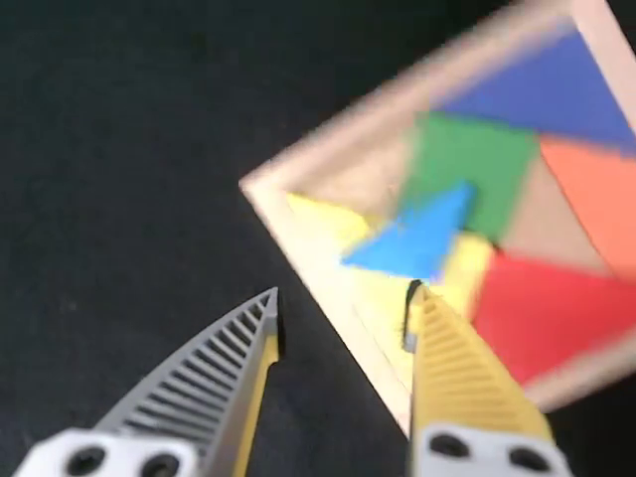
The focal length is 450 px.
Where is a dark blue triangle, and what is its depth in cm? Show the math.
Location: (553, 89)
Edges: (536, 129), (556, 41)
Apparent size = sqrt((556 - 536)^2 + (129 - 41)^2) = 90 px
Real size ≈ 2.6 cm
Distance from the camera = focal length * real size / apparent size = 450 * 2.6 / 90 = 13.0 cm
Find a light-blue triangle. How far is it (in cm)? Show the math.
Location: (411, 247)
Edges: (400, 215), (440, 268)
Apparent size = sqrt((440 - 400)^2 + (268 - 215)^2) = 66 px
Real size ≈ 2.1 cm
Distance from the camera = focal length * real size / apparent size = 450 * 2.1 / 66 = 14.3 cm
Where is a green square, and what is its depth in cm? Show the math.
Location: (489, 154)
Edges: (413, 151), (518, 189)
Apparent size = sqrt((518 - 413)^2 + (189 - 151)^2) = 112 px
Real size ≈ 3.4 cm
Distance from the camera = focal length * real size / apparent size = 450 * 3.4 / 112 = 13.7 cm
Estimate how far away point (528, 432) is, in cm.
7.8
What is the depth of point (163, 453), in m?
0.070
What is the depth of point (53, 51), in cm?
15.9
